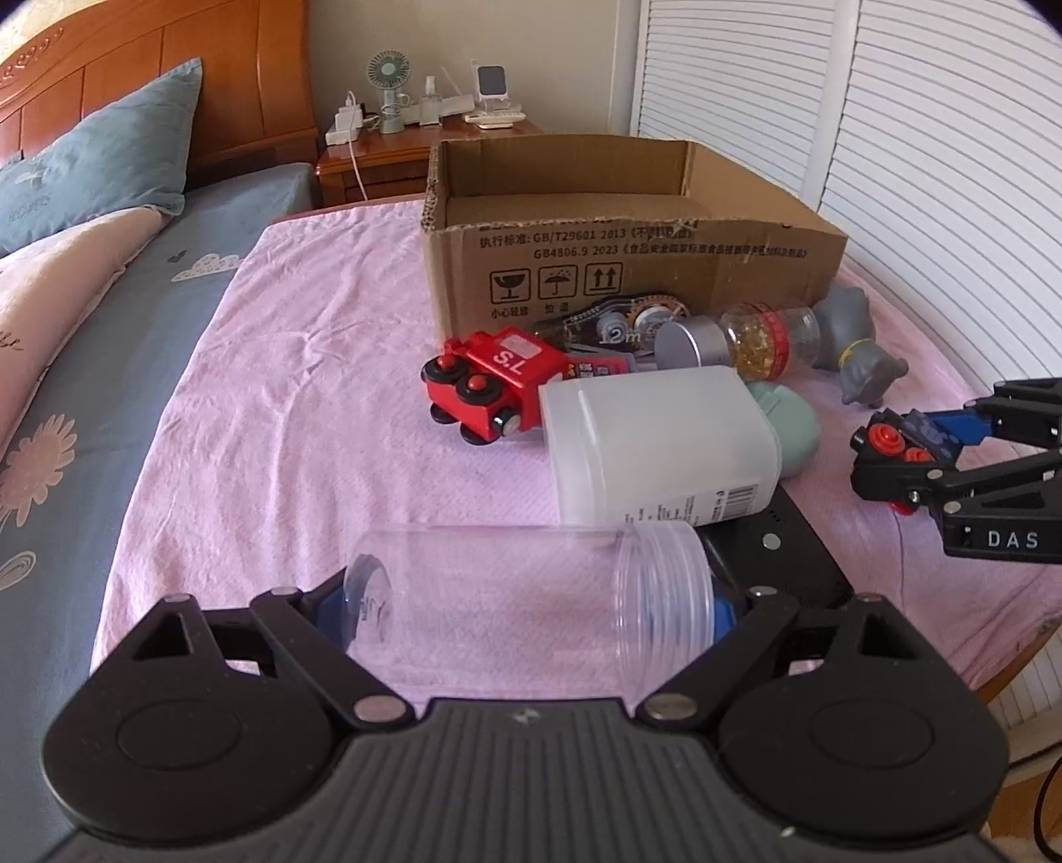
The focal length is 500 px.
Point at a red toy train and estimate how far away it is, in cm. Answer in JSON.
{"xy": [484, 382], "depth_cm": 19.7}
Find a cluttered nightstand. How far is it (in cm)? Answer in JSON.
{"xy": [392, 163], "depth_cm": 81.3}
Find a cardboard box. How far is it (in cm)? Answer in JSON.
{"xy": [536, 226], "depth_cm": 21.4}
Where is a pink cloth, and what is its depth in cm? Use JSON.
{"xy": [297, 435], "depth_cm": 23.0}
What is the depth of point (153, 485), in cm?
20.6
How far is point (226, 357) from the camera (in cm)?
27.4
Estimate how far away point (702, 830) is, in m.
0.038
